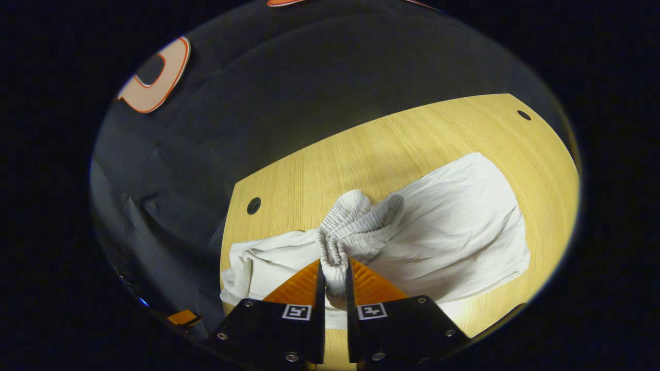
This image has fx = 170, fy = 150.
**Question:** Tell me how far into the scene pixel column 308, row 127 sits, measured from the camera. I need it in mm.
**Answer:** 387mm.

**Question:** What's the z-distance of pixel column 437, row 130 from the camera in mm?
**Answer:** 288mm.

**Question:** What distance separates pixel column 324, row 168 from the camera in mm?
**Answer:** 370mm.

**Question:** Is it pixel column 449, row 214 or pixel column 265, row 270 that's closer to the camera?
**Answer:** Pixel column 449, row 214.

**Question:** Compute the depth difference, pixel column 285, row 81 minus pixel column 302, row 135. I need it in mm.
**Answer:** -152mm.

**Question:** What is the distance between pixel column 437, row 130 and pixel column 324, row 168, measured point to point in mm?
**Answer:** 282mm.

